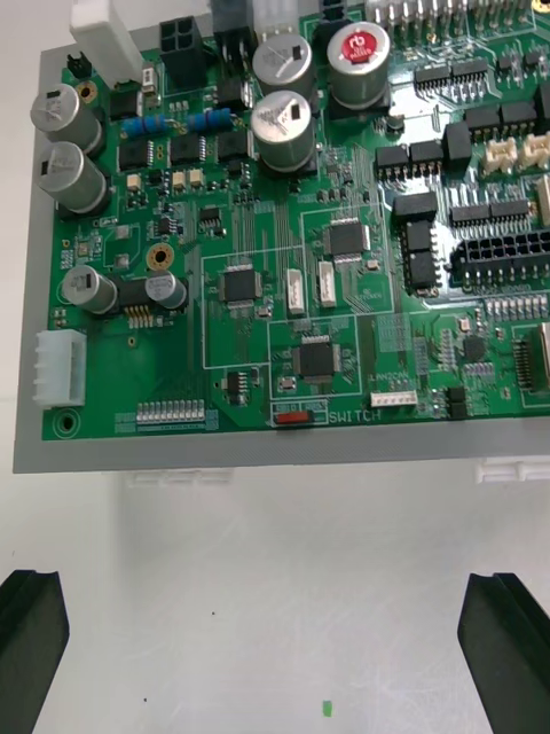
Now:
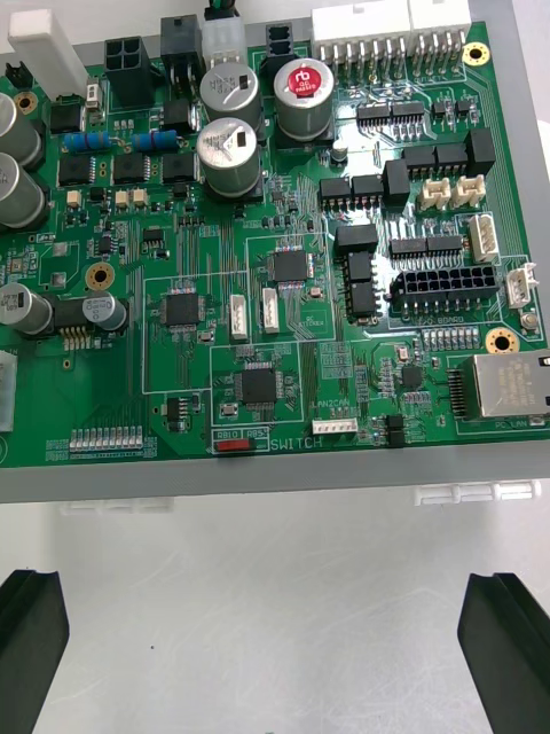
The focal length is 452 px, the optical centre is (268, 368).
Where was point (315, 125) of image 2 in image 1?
[370, 92]
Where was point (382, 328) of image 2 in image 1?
[442, 299]
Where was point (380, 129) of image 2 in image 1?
[440, 91]
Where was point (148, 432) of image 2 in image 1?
[209, 406]
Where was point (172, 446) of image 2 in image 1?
[233, 419]
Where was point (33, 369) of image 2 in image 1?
[102, 347]
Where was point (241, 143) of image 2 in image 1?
[295, 116]
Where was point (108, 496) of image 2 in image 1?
[173, 466]
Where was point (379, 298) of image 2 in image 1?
[439, 268]
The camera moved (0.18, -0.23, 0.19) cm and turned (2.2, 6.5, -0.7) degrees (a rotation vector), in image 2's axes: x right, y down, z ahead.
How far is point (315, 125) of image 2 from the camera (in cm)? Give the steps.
Match in image 1: (370, 92)
Lens distortion: small
Corrected for the turn = (370, 92) rotated by (-2.2, -6.5, 0.7) degrees = (319, 121)
Parallax in x = 319 - 315 = 4 px, too small to triangulate
Depth: about 13.8 cm
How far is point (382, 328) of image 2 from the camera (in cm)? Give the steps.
Match in image 1: (442, 299)
Lens distortion: small
Corrected for the turn = (442, 299) rotated by (-2.2, -6.5, 0.7) degrees = (385, 321)
Parallax in y = 321 - 328 = -7 px, too small to triangulate
Depth: about 13.0 cm
